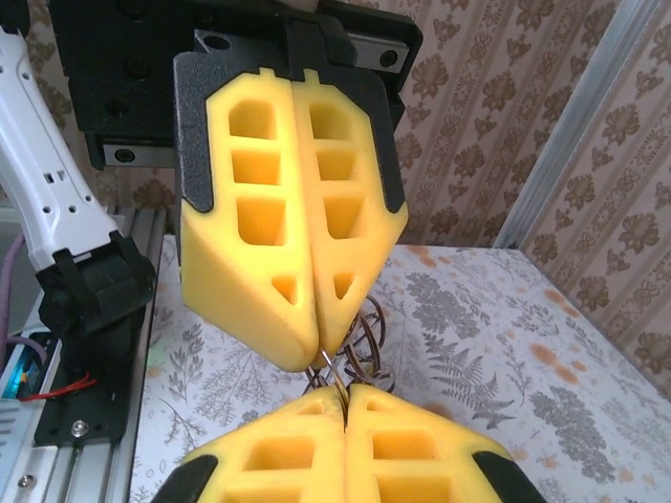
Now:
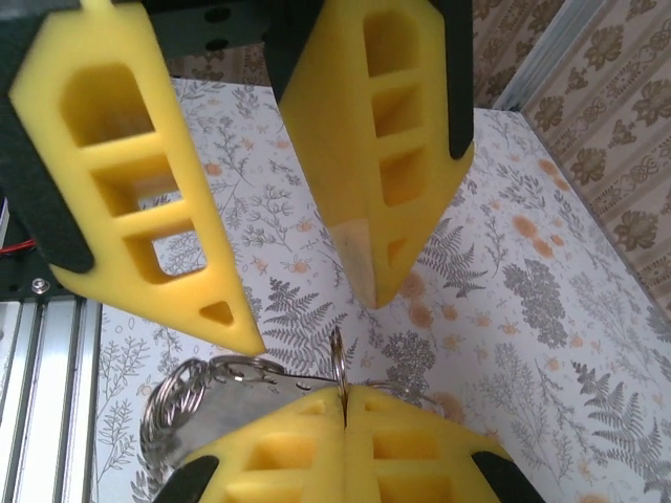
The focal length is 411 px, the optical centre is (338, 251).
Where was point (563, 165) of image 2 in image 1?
[569, 293]
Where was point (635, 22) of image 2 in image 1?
[600, 171]
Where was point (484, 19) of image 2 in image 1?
[472, 176]
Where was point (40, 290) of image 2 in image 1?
[78, 433]
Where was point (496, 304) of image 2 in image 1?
[530, 435]
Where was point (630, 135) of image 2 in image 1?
[624, 263]
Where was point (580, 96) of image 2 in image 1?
[569, 232]
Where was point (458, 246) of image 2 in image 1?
[481, 376]
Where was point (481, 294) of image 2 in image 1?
[512, 425]
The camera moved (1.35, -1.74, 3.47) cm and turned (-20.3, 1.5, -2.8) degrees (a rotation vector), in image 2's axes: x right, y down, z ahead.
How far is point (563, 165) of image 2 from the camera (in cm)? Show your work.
In image 1: (569, 293)
Lens distortion: small
Corrected for the turn = (569, 293) rotated by (20.3, -1.5, 2.8) degrees = (561, 157)
Disparity in y = 157 - 165 = -8 px, too small to triangulate
Depth ≈ 76.3 cm
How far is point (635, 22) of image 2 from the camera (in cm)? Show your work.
In image 1: (600, 171)
Lens distortion: small
Corrected for the turn = (600, 171) rotated by (20.3, -1.5, 2.8) degrees = (628, 20)
Disparity in x = 628 - 635 = -7 px, too small to triangulate
Depth ≈ 63.5 cm
